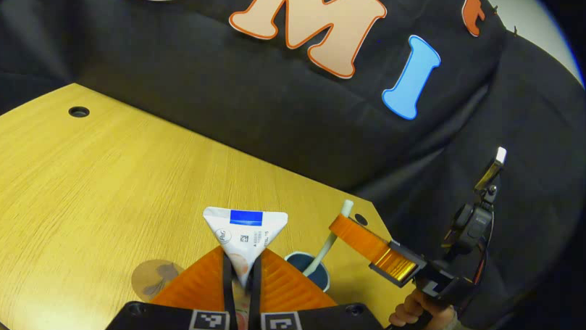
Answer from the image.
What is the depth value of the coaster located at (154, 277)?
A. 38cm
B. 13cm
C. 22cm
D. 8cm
C.
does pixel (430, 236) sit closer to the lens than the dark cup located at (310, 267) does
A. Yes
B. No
B.
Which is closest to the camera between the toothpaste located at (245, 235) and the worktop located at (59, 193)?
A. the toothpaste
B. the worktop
A.
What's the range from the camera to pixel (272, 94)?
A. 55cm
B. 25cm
A.
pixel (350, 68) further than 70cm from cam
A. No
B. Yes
A.
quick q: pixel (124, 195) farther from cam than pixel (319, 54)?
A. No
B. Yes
A.
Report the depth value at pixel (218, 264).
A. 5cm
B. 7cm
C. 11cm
C.
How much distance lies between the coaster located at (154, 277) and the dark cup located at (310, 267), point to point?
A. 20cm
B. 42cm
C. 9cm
A.
